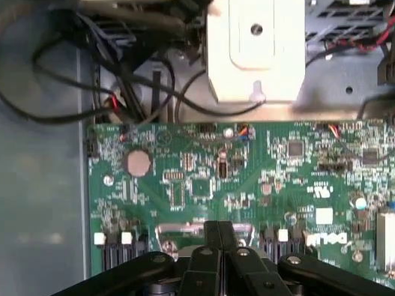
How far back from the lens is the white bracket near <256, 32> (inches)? 5.7 inches
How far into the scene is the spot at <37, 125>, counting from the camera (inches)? 6.4 inches
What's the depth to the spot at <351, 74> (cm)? 23.9 centimeters
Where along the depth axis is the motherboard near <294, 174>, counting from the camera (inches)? 9.1 inches
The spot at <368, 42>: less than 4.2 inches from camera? no
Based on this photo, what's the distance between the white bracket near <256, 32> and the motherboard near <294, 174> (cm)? 12.6 centimeters
